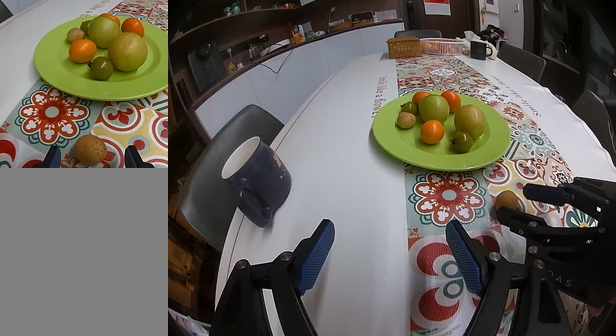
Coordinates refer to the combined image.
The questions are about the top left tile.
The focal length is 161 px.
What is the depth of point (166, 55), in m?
0.20
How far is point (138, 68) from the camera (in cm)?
20.3
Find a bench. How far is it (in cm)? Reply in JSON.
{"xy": [7, 93], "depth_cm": 19.8}
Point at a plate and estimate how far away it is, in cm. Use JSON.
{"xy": [166, 62], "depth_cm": 19.6}
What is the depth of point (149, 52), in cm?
22.4
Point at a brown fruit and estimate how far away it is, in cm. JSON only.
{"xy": [91, 149], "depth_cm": 12.4}
